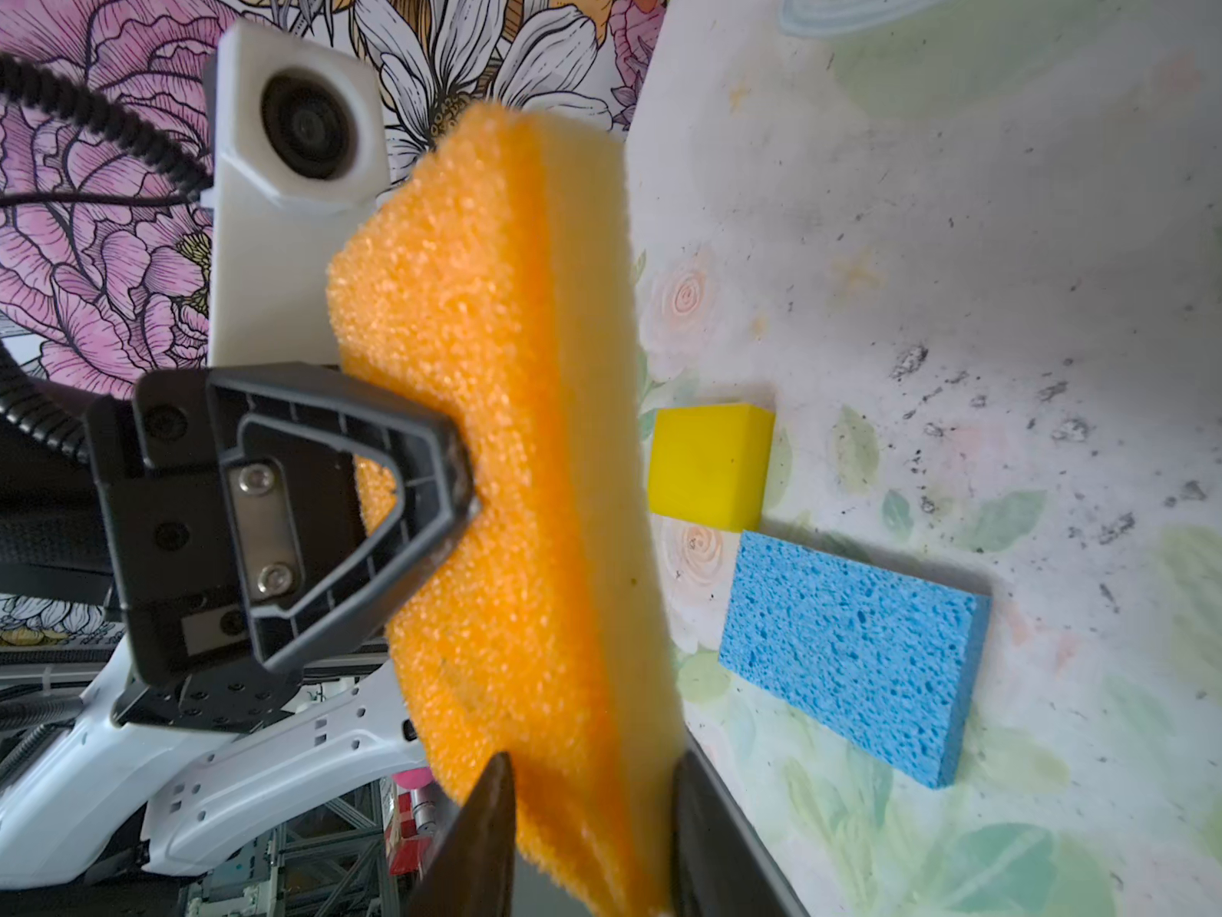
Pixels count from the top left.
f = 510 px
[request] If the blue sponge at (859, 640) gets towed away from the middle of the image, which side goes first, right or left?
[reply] right
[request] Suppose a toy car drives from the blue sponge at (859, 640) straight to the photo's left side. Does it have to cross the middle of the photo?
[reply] yes
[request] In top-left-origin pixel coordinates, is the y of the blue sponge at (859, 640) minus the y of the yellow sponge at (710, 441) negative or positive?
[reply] positive
